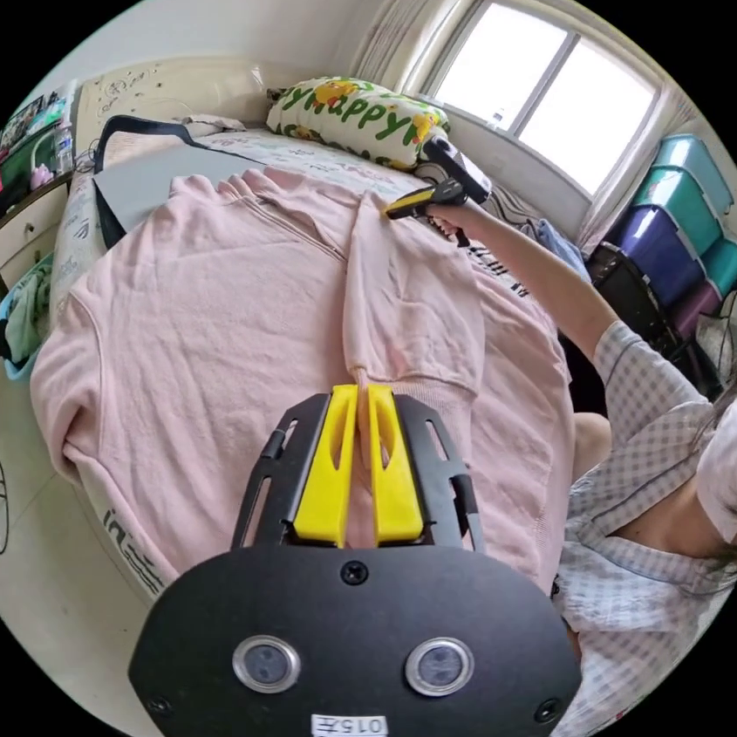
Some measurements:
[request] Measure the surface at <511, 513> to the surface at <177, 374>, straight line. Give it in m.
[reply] About 0.360 metres.
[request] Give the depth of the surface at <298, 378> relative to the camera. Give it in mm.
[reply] Close to 220 millimetres.
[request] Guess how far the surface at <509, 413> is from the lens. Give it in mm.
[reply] I'd estimate 281 millimetres.
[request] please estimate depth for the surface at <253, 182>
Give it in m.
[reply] It's roughly 0.390 metres from the lens.
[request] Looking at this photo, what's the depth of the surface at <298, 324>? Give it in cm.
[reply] That's 25.3 centimetres.
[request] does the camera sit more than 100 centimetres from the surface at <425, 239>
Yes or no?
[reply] no
